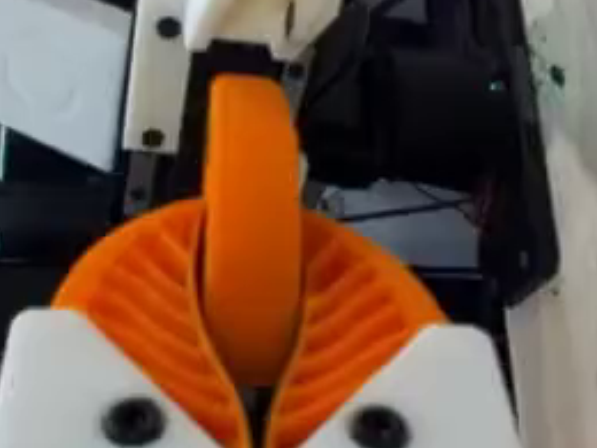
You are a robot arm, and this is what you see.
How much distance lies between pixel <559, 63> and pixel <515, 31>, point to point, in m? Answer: 0.05 meters
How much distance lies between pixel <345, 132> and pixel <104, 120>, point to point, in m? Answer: 0.14 meters
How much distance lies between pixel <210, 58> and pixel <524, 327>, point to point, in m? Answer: 0.26 meters
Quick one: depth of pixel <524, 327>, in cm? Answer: 45 centimeters
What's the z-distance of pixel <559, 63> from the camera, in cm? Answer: 41 centimeters
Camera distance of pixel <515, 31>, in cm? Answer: 45 centimeters
